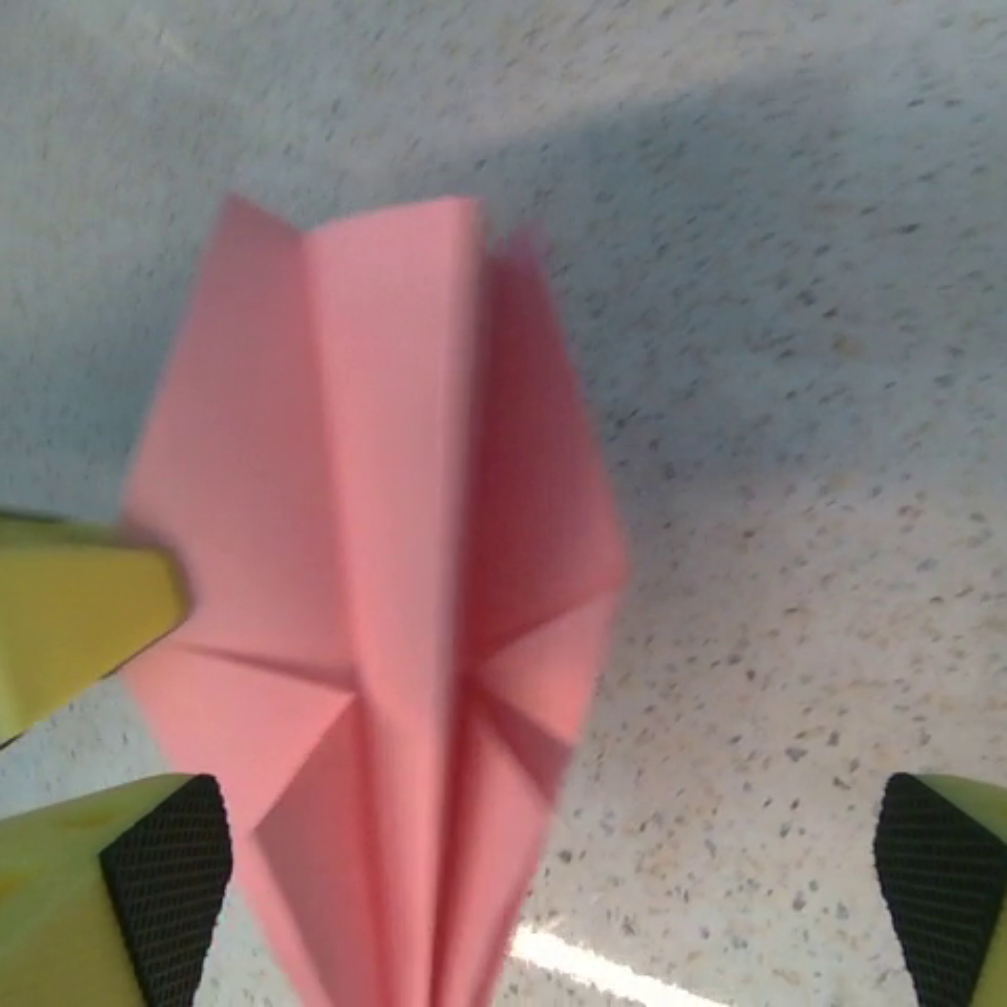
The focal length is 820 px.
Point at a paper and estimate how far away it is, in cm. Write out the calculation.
Pixel: (372, 481)
Opposite edges: (194, 603), (613, 603)
Apparent size = 613 - 194 = 419 px
Actual size ≈ 8.2 cm
Distance = focal length · actual size / apparent size = 820 · 8.2 / 419 = 16.0 cm
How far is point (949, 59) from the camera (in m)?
0.198
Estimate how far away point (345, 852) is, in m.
0.153
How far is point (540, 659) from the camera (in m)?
0.157
